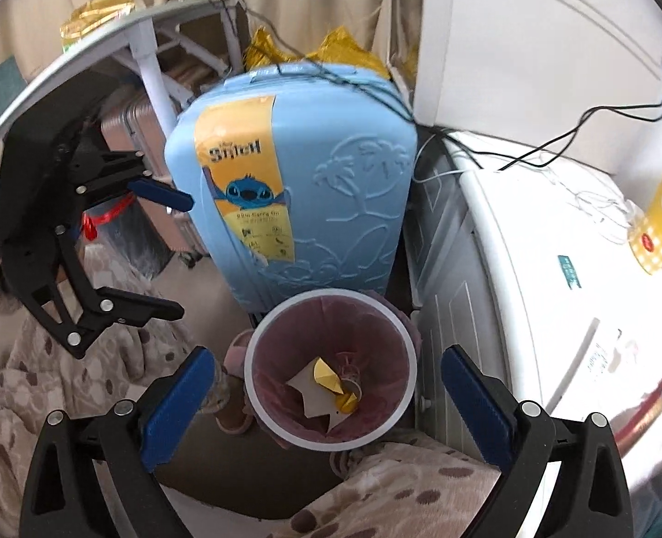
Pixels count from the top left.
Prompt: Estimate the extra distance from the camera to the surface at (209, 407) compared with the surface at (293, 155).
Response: Around 0.144 metres

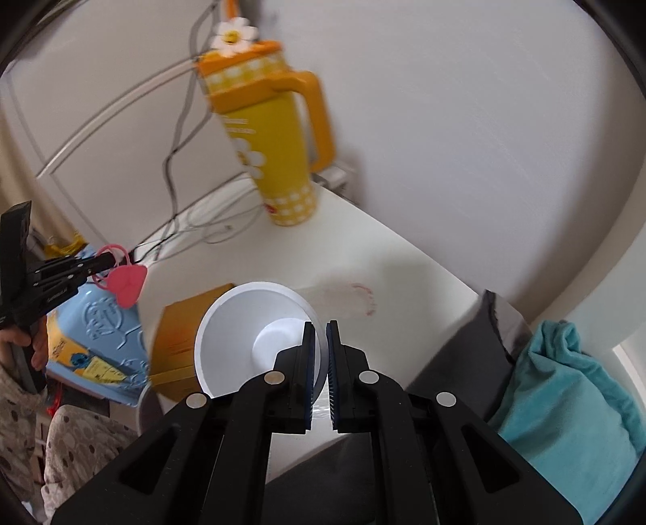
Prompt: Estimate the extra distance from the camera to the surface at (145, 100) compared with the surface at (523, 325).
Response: Around 0.086 metres

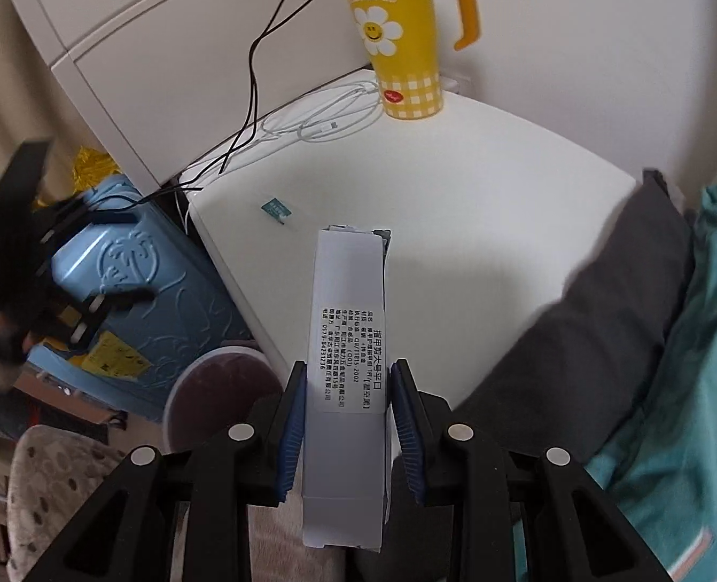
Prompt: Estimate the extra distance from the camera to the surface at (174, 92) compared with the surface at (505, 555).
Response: Around 0.322 metres

